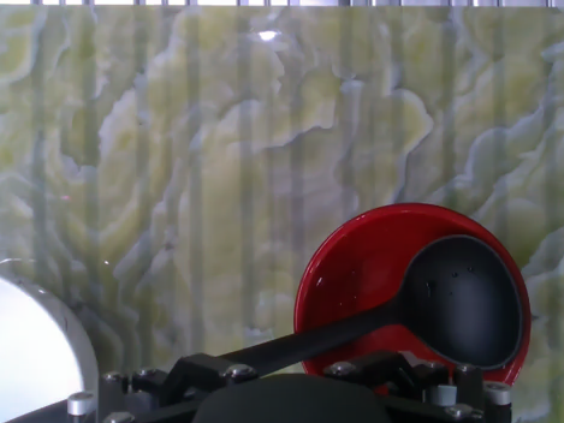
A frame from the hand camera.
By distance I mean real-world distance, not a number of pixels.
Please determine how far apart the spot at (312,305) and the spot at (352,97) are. 16.4 centimetres
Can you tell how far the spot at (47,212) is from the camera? 42.7 centimetres
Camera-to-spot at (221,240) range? 42.5 centimetres
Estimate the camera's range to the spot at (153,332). 42.7 centimetres
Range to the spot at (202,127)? 42.5 centimetres
